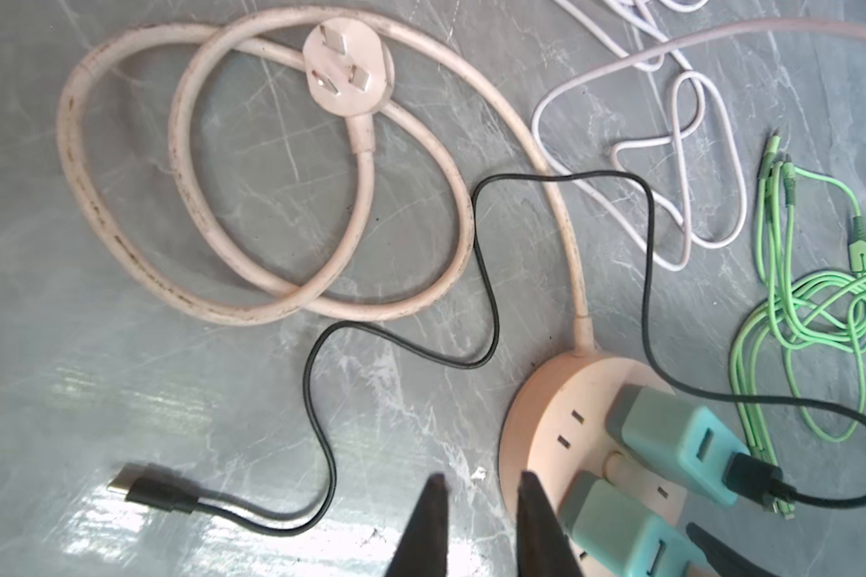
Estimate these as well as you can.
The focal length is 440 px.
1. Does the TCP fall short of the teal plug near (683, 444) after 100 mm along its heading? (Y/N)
N
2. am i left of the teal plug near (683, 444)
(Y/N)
Y
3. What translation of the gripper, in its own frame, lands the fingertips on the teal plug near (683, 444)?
right: 82 mm, then down: 57 mm, then forward: 61 mm
